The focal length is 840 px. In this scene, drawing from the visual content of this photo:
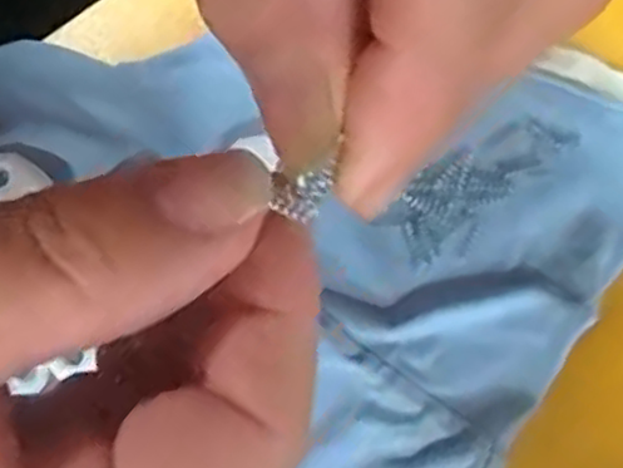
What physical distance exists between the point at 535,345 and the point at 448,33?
0.124 m

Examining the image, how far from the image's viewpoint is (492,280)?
0.215 metres

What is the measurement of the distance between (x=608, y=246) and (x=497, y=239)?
0.028m

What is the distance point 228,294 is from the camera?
0.119 meters

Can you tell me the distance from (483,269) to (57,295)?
0.448 ft

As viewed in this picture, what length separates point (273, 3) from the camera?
0.112 metres

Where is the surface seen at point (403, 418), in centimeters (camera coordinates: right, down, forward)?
(2.2, 4.4, 20.6)

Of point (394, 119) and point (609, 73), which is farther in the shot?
point (609, 73)

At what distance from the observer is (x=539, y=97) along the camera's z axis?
21.9 cm

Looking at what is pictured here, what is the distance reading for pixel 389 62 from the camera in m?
0.104

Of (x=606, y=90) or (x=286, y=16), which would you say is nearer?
(x=286, y=16)

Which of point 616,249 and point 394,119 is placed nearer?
point 394,119

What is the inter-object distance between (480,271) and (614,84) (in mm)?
59

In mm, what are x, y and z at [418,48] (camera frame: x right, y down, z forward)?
(13, -23, 103)

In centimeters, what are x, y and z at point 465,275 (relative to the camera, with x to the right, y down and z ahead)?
(3.8, 1.0, 21.5)

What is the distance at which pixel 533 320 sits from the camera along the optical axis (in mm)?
211

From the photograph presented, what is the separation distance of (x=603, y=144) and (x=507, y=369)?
0.204 feet

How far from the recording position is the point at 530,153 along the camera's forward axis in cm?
22.1

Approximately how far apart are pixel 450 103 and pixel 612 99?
125mm

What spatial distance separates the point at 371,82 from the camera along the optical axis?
0.349 ft

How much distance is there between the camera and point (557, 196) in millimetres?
220
